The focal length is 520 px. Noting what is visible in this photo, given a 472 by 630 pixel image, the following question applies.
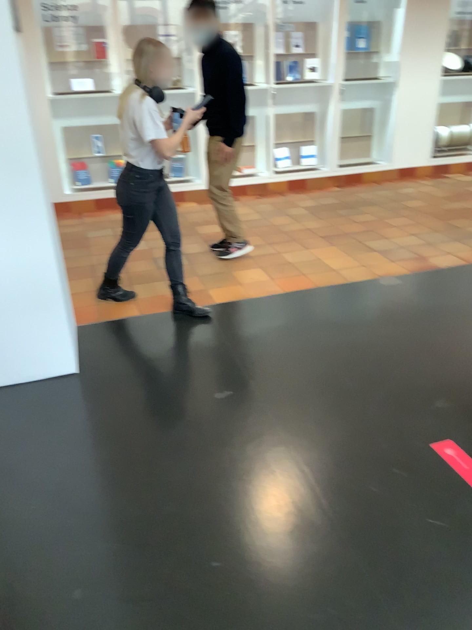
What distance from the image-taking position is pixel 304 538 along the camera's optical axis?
5.73 feet

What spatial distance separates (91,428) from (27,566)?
0.69 metres

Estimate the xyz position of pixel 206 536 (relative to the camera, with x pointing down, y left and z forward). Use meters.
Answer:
(0.77, 0.10, 1.77)

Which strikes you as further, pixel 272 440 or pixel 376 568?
pixel 272 440

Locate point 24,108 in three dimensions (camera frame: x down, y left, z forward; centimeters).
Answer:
(-84, 89, 220)

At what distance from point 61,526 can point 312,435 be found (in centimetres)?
105

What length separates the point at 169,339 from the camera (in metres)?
3.03

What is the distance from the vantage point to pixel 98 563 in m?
1.69

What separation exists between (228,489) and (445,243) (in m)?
3.21

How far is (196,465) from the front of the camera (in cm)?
209

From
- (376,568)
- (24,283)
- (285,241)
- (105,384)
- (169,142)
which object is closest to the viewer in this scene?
(376,568)

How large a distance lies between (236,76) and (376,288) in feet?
5.76

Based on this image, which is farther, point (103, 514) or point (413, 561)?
point (103, 514)

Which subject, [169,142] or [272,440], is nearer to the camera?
[272,440]

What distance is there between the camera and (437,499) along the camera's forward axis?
1890 mm

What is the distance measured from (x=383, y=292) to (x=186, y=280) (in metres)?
1.39

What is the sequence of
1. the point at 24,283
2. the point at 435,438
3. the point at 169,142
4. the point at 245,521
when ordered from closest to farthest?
the point at 245,521, the point at 435,438, the point at 24,283, the point at 169,142

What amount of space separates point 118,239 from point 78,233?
5.91 feet

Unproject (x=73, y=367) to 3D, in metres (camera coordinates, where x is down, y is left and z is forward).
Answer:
(0.31, 0.84, 2.72)

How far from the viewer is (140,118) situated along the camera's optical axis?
2.80 metres

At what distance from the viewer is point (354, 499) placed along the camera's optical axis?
190 centimetres

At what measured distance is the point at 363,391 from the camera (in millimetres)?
2516

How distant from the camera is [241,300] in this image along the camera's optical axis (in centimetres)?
350
